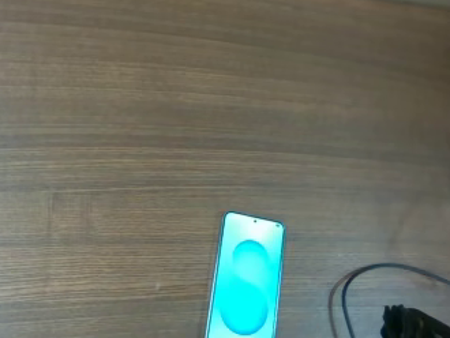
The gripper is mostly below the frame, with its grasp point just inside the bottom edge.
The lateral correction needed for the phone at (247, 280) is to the right.
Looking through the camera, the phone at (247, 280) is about 0.452 m away.
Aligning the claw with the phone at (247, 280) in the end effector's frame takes 0.063 m to the right and 0.227 m down.
